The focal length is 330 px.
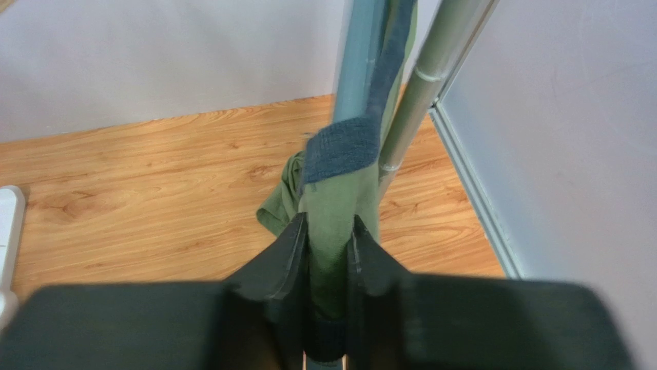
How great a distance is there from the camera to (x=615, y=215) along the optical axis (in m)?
0.420

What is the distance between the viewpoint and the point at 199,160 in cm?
59.6

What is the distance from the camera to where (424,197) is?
1.965ft

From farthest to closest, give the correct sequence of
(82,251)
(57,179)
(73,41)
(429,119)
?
(429,119) > (57,179) > (82,251) > (73,41)

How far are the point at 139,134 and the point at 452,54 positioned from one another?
23.25 inches

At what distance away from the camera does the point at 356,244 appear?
10.4 cm

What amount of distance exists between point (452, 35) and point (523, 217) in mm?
493

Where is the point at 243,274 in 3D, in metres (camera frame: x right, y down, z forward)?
(-0.020, 0.022, 0.082)

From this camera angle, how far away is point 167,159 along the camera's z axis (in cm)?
59.2

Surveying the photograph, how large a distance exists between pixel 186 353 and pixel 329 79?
0.660m

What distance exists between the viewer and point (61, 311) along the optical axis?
1.28 inches

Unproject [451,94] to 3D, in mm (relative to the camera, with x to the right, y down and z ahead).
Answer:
(275, -192, 713)

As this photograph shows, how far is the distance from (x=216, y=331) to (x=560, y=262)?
61.1cm

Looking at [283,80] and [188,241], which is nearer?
[188,241]

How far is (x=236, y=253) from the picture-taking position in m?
0.527

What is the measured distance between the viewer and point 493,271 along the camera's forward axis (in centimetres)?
54.7

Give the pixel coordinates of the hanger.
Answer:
(359, 69)

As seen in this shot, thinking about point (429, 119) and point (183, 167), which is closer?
point (183, 167)
